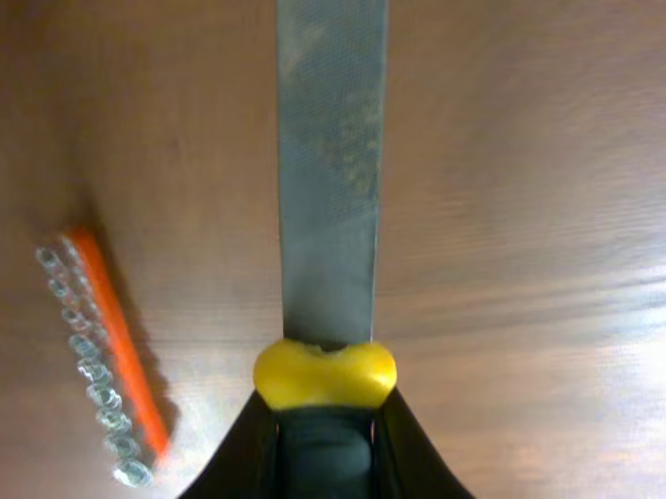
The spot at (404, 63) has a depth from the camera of 6.5 inches.
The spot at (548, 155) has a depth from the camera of 6.8 inches.
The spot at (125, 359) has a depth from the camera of 8.3 inches.
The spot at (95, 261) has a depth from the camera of 7.8 inches.
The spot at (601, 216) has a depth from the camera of 7.1 inches.
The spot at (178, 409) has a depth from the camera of 8.9 inches.
